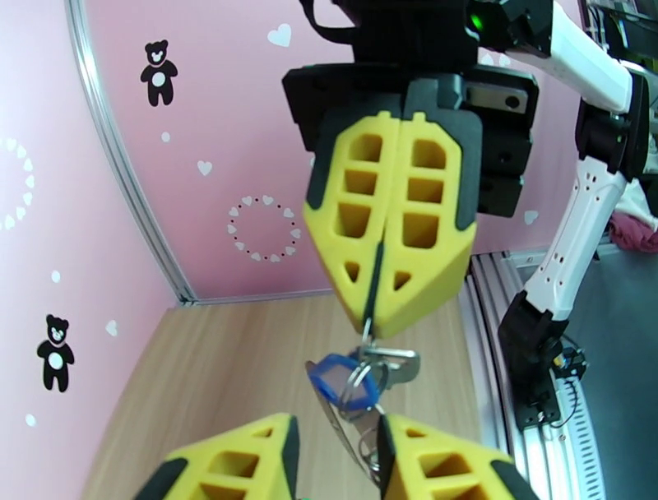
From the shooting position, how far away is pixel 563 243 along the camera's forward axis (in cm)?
34.3

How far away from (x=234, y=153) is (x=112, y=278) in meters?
0.394

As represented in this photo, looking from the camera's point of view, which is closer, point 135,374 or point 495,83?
point 495,83

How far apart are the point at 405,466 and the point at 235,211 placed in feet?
2.393

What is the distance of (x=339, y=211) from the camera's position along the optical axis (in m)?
0.106

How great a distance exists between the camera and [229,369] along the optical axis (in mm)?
610

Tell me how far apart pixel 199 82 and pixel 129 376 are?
0.650 m

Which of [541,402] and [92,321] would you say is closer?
[541,402]

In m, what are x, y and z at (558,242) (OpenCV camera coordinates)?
(0.269, -0.020, 0.351)

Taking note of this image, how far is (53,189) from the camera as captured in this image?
498 mm

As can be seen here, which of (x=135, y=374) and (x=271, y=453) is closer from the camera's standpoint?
(x=271, y=453)

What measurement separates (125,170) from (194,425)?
589mm

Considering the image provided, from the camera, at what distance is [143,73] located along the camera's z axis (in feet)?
1.850

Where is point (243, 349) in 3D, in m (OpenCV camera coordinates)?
(-0.184, 0.177, 0.646)

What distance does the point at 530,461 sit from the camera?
33.7 cm

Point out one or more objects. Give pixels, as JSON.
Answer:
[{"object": "blue tag", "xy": [339, 385]}]

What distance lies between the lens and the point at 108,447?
479 mm

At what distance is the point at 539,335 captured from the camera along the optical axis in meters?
0.359
